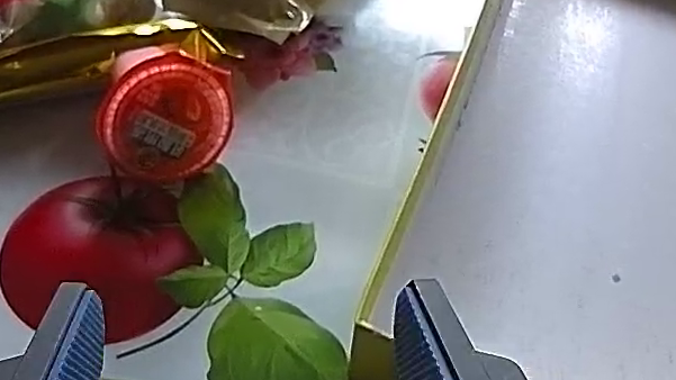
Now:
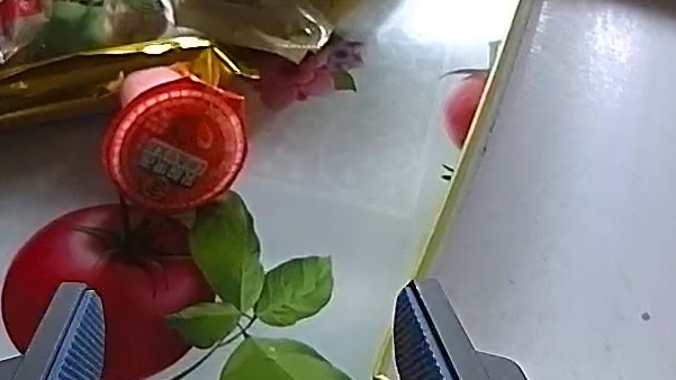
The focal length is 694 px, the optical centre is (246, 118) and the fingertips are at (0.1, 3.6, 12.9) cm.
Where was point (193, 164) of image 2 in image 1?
[182, 136]
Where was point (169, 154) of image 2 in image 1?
[159, 126]
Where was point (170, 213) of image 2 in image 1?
[160, 183]
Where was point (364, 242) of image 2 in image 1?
[345, 209]
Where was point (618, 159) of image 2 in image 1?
[588, 134]
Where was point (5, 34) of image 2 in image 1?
[1, 16]
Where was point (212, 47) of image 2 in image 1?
[199, 29]
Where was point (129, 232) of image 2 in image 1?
[121, 201]
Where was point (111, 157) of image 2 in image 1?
[104, 129]
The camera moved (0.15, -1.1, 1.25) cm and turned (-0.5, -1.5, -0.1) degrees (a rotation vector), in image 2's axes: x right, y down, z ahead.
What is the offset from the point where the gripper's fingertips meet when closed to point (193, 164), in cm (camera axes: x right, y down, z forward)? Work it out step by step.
Same point in image 1: (182, 136)
Lens distortion: small
Without the rotation = (182, 136) rotated by (0.5, 1.5, 0.1) degrees = (200, 130)
Parallax in y = 130 - 164 = -34 px
Pixels from centre = 130 - 118 = 12 px
Depth = (focal length * move down - pixels from centre * move ahead) / parallax = (694 * (-1.1) - 12 * 1.25) / (-34) = (-763.4 - 15) / (-34) = -778.4 / (-34) = 22.9 cm
Right of the camera = (x - centre x) * depth / focal length = (193 - 246) * 22.9 / 694 = -1.7 cm
Down from the camera = (y - centre y) * depth / focal length = (164 - 118) * 22.9 / 694 = 1.5 cm
Offset = (right, down, depth) - fingertips = (-1.7, 1.5, 22.9) - (0.1, 3.6, 12.9) = (-1.8, -2.1, 10.0) cm
Between the fingers? no
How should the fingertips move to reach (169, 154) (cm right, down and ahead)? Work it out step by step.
Same point in image 1: (159, 126)
Lens distortion: small
Without the rotation = (159, 126) rotated by (0.5, 1.5, 0.1) degrees = (177, 120)
Parallax in y = 120 - 154 = -34 px
Pixels from centre = 120 - 118 = 2 px
Depth = (focal length * move down - pixels from centre * move ahead) / parallax = (694 * (-1.1) - 2 * 1.25) / (-34) = (-763.4 - 2.5) / (-34) = -765.9 / (-34) = 22.5 cm
Right of the camera = (x - centre x) * depth / focal length = (169 - 246) * 22.5 / 694 = -2.5 cm
Down from the camera = (y - centre y) * depth / focal length = (154 - 118) * 22.5 / 694 = 1.2 cm
Offset = (right, down, depth) - fingertips = (-2.5, 1.2, 22.5) - (0.1, 3.6, 12.9) = (-2.6, -2.4, 9.6) cm
Between the fingers? no
